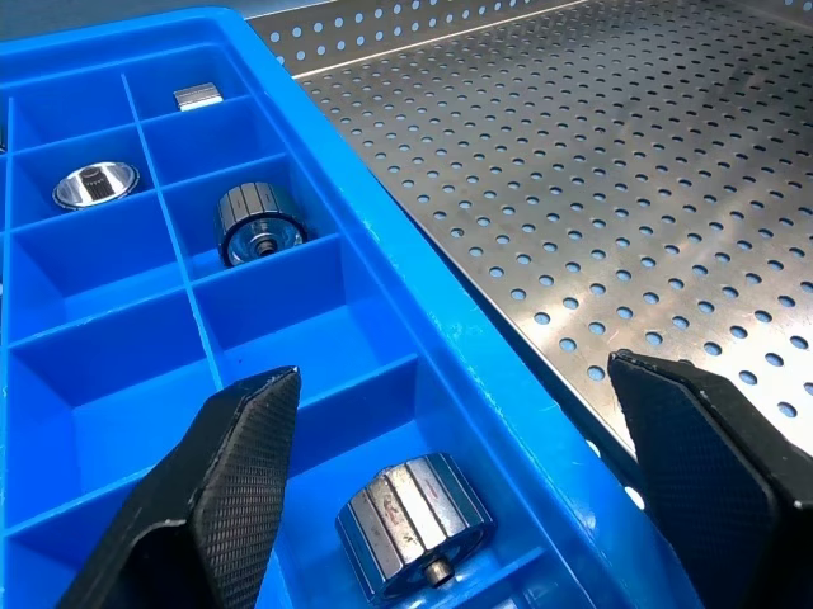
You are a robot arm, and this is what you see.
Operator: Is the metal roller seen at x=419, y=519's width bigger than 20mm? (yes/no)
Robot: Yes
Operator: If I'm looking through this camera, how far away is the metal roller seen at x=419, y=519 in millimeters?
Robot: Roughly 108mm
